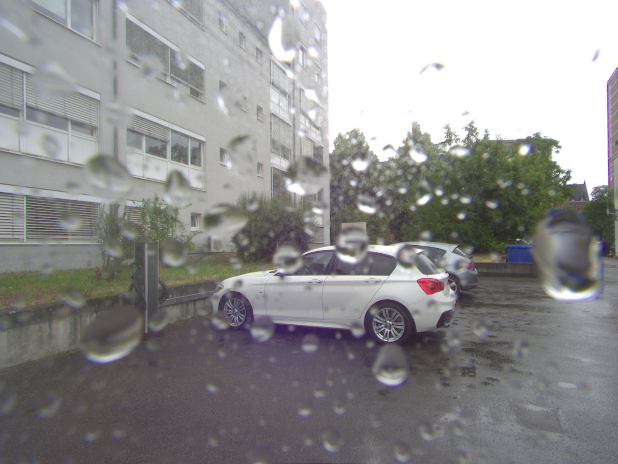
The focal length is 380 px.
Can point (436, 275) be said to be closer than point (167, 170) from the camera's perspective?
Yes

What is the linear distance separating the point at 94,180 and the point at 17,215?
2340 mm

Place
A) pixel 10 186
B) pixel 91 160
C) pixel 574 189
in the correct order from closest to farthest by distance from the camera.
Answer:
pixel 10 186, pixel 91 160, pixel 574 189

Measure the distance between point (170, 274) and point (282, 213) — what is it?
5.09 m

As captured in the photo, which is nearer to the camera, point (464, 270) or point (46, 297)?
point (46, 297)

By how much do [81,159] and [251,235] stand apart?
551 cm

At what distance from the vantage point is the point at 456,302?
18.6ft

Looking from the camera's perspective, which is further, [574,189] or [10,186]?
[574,189]

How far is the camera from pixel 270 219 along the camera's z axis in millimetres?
13118

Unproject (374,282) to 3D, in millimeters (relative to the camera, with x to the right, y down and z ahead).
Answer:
(977, 727, 5586)

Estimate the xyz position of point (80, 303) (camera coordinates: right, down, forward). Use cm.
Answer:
(-320, 97, 543)

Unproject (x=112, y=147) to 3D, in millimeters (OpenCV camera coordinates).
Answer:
(-6269, -2605, 12405)

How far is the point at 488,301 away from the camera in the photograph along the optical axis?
9663 millimetres

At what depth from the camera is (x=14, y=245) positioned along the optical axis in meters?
9.73

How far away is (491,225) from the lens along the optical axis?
2331 cm

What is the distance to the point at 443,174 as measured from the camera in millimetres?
25177

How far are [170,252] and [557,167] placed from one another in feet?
164

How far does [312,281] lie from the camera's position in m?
5.95

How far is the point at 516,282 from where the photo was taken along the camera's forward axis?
13.4 metres

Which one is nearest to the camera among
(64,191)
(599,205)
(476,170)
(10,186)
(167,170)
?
(10,186)

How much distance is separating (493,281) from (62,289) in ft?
43.3

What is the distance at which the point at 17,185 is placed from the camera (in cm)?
992

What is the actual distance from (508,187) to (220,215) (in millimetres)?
15840
